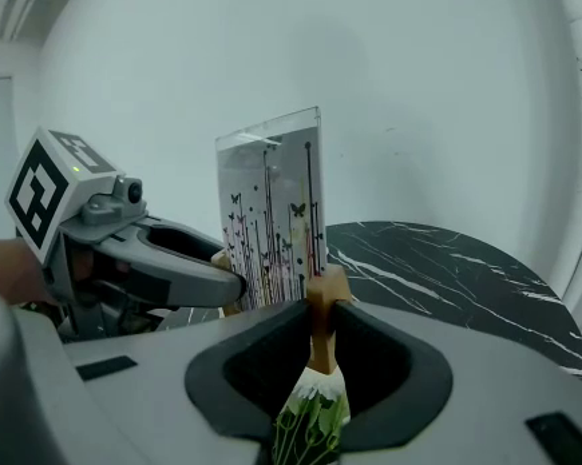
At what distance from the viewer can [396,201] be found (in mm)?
567

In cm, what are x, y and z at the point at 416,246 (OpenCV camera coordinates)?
(30.4, 4.1, 43.5)

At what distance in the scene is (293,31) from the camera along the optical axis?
0.424 metres

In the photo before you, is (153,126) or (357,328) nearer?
(357,328)

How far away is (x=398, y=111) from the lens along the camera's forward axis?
1.469 feet

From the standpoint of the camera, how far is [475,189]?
0.461 m

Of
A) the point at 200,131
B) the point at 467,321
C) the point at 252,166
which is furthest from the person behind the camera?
the point at 200,131

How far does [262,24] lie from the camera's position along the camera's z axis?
433 mm

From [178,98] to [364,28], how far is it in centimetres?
67.9

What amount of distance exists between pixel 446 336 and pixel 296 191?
0.327ft

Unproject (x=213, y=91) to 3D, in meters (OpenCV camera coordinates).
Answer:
(-0.280, -0.465, 0.579)

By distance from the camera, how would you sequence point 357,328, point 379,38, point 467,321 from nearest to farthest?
1. point 357,328
2. point 467,321
3. point 379,38

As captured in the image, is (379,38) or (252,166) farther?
(379,38)

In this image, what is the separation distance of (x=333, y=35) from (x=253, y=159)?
1.927 feet

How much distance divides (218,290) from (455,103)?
26.83 inches

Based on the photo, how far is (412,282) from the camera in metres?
0.345

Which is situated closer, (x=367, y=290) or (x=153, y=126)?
(x=367, y=290)

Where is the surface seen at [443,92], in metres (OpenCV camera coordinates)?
(0.413, -0.383, 0.376)

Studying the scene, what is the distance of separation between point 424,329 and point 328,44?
66.7 centimetres

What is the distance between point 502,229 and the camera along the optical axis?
0.477m

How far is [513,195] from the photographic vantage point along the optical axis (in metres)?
0.418

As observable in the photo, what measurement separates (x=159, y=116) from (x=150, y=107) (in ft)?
0.247

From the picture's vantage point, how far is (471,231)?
523 millimetres
